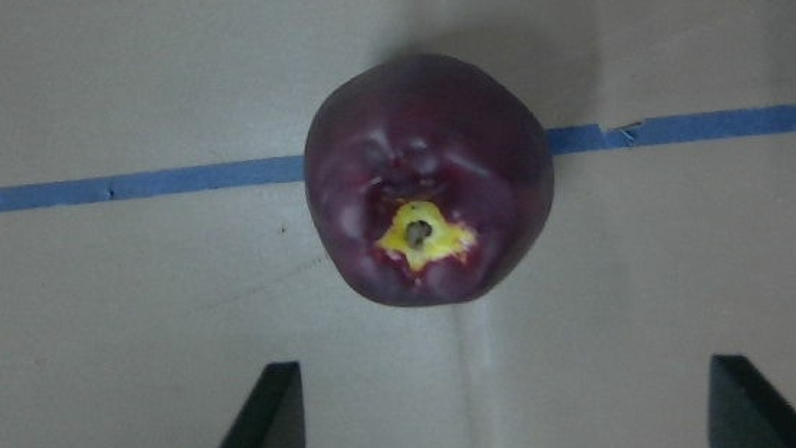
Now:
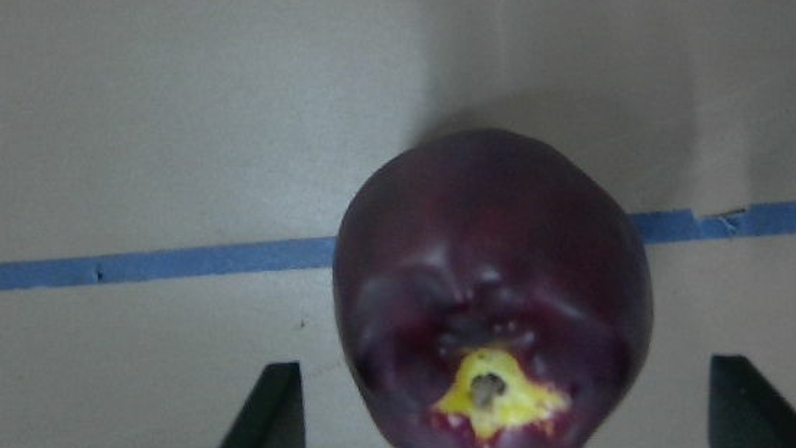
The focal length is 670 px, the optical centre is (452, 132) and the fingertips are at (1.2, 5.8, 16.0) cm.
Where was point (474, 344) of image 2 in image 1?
[406, 195]
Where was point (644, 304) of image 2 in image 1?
[541, 176]
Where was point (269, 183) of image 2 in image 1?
[253, 110]
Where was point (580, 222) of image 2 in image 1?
[489, 113]
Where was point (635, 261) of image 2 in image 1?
[536, 148]
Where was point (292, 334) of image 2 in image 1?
[275, 239]
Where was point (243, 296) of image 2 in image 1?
[234, 206]
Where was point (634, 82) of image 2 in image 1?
[549, 20]
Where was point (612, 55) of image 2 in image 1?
out of view
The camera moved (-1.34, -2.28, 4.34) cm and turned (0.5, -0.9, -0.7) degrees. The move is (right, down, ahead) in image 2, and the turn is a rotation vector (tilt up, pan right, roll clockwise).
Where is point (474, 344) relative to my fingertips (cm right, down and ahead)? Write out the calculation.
Match in image 1: (406, 195)
Lens distortion: small
Without the rotation = (406, 195) rotated by (-0.5, 0.9, 0.7) degrees = (416, 200)
Shift in y = 200 - 344 = -144 px
Pixels from centre = 200 - 132 = 68 px
Depth = (focal length * move down - pixels from centre * move ahead) / shift = (670 * (-2.28) - 68 * 4.34) / (-144) = (-1527.6 - 295.12) / (-144) = -1822.72 / (-144) = 12.7 cm
Right of the camera = (x - centre x) * depth / focal length = (474 - 452) * 12.7 / 670 = 0.4 cm
Down from the camera = (y - centre y) * depth / focal length = (344 - 132) * 12.7 / 670 = 4.0 cm
Offset = (right, down, depth) - fingertips = (0.4, 4.0, 12.7) - (1.2, 5.8, 16.0) = (-0.8, -1.8, -3.3) cm
Between the fingers? no
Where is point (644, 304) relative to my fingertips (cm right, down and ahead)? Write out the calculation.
Match in image 1: (541, 176)
Lens distortion: small
Without the rotation = (541, 176) rotated by (-0.5, 0.9, 0.7) degrees = (551, 183)
Shift in y = 183 - 304 = -121 px
Pixels from centre = 183 - 132 = 51 px
Depth = (focal length * move down - pixels from centre * move ahead) / shift = (670 * (-2.28) - 51 * 4.34) / (-121) = (-1527.6 - 221.34) / (-121) = -1748.94 / (-121) = 14.5 cm
Right of the camera = (x - centre x) * depth / focal length = (644 - 452) * 14.5 / 670 = 4.2 cm
Down from the camera = (y - centre y) * depth / focal length = (304 - 132) * 14.5 / 670 = 3.7 cm
Offset = (right, down, depth) - fingertips = (4.2, 3.7, 14.5) - (1.2, 5.8, 16.0) = (3.0, -2.1, -1.5) cm
Between the fingers? no
